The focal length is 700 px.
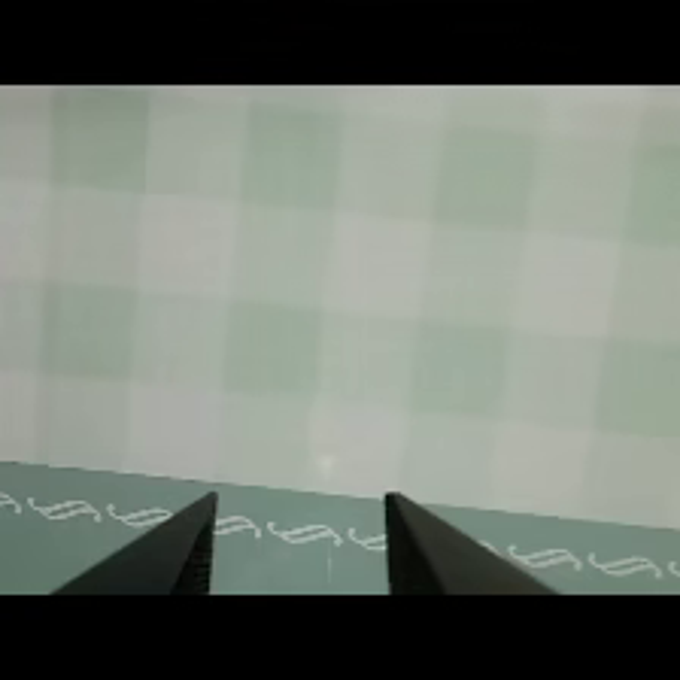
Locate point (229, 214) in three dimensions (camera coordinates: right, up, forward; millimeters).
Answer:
(-28, 70, 295)

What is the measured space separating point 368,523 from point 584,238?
0.507 ft

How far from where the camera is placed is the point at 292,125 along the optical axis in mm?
291

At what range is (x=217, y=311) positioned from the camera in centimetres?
30.0

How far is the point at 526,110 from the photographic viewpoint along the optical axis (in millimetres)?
290

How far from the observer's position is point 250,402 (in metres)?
0.305

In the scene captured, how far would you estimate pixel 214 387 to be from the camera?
0.304 m

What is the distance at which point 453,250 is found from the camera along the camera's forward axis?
297mm

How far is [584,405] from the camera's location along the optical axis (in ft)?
1.001

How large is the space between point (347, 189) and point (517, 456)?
0.138 meters

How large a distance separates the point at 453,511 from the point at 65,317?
0.191 metres

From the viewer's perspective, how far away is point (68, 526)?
1.026ft

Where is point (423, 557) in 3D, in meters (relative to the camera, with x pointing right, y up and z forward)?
(0.029, -0.040, 0.155)

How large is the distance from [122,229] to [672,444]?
256mm

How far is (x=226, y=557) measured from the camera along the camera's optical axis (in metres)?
0.314

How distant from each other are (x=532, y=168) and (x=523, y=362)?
82 millimetres

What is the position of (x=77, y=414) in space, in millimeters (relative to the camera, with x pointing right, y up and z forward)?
(-96, -16, 306)

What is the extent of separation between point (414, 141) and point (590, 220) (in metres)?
0.082
